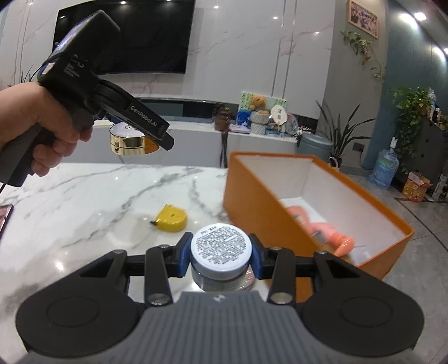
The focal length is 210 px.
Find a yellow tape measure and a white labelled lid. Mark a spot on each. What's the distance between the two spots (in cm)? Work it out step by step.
Yellow tape measure: pixel (171, 218), depth ≈ 35.2 cm
White labelled lid: pixel (221, 247), depth ≈ 11.3 cm
Offset in the image plane ≈ 8.6 cm
Depth offset = 35.2 - 11.3 = 23.9 cm
Distance = √(offset in the image plane² + depth offset²) = √(8.6² + 23.9²) = 25.4 cm
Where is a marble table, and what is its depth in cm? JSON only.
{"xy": [83, 202], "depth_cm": 38.1}
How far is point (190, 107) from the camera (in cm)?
159.9
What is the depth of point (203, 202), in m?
0.445
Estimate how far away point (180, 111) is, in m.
1.608
